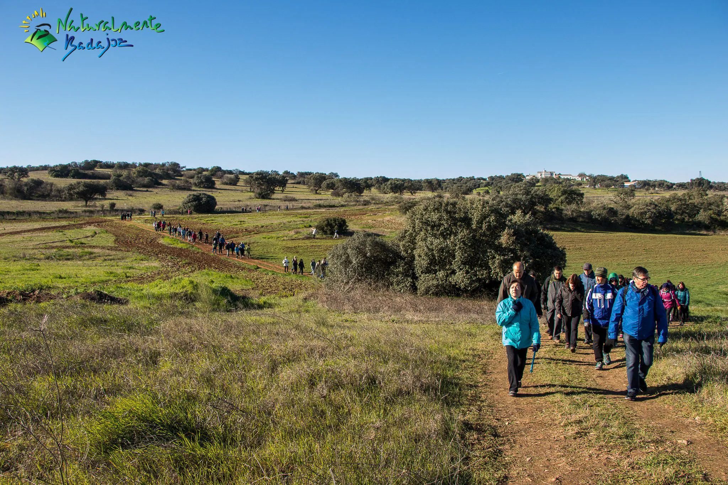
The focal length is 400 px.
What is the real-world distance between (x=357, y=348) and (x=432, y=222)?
14.5m

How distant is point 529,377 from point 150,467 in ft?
16.4

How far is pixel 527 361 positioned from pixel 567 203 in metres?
68.2

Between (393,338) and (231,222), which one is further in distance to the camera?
(231,222)

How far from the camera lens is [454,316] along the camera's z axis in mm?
12172

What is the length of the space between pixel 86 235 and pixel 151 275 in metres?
25.2

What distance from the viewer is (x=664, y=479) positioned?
10.7 feet

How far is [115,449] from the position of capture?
132 inches

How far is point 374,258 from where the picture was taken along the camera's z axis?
2041 cm

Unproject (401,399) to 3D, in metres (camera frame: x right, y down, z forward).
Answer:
(0.41, 1.75, 4.45)

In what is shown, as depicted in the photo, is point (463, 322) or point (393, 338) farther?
point (463, 322)

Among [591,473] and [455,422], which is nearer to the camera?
[591,473]

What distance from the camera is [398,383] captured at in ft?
15.7

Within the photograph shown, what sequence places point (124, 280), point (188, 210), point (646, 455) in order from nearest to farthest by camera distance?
1. point (646, 455)
2. point (124, 280)
3. point (188, 210)

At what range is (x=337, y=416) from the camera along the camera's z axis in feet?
13.2

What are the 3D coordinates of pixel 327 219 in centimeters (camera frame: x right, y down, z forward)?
(-420, -269, 4647)

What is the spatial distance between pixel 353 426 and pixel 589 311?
4912 millimetres

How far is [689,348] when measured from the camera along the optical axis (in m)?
6.57

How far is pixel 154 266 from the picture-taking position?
26359 mm

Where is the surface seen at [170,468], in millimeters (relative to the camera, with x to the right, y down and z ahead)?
(-1489, 1745, 3076)

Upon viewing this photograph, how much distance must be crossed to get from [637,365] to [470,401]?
2.19m

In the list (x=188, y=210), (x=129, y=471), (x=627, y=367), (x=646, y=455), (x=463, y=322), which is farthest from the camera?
(x=188, y=210)

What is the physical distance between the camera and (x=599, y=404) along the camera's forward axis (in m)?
4.83
